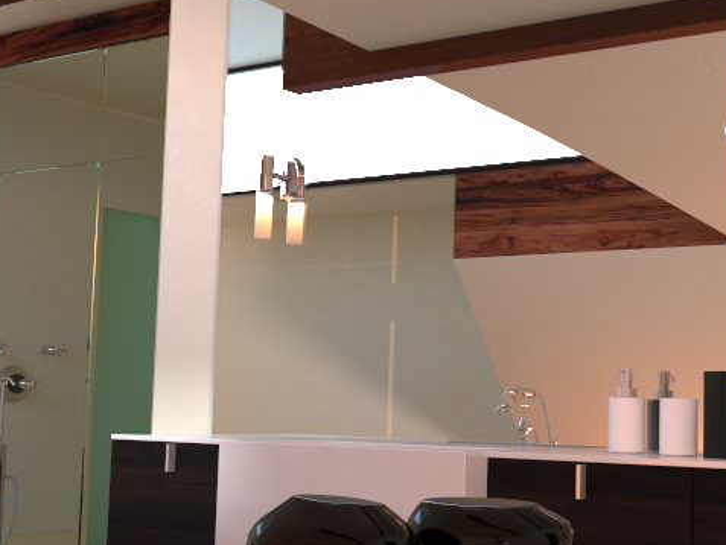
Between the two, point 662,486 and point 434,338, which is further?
point 434,338

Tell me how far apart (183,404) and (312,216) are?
0.64m

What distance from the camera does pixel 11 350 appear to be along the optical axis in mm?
5603

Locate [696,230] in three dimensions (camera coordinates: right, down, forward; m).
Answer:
(0.68, -0.09, 2.77)

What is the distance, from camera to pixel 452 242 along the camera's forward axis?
312 centimetres

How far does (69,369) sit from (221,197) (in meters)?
2.05

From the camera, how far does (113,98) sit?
17.8 ft

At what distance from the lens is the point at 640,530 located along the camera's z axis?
2389 mm

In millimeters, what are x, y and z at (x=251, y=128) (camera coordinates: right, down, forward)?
(-291, -376, 3534)

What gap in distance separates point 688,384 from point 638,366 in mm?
116

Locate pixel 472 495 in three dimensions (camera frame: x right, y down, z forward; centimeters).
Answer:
(21, 42, 254)

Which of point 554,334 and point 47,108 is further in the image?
point 47,108

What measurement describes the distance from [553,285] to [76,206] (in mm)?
2987

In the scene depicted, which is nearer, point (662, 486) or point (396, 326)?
point (662, 486)

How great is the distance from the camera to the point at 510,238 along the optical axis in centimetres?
303

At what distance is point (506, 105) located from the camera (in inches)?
121

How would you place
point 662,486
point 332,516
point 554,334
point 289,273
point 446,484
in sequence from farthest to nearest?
point 289,273 > point 554,334 > point 446,484 > point 662,486 > point 332,516

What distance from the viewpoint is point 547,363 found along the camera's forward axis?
2.94 meters

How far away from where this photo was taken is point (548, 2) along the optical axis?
306 cm

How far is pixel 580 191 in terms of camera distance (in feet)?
9.65

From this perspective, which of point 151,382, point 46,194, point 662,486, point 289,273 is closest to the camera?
point 662,486

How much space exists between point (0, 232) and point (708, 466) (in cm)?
406

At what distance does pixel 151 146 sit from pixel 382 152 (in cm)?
218
